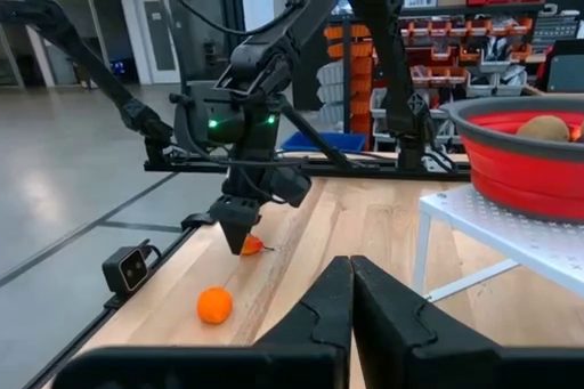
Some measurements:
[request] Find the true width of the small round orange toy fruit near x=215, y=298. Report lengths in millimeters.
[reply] 40
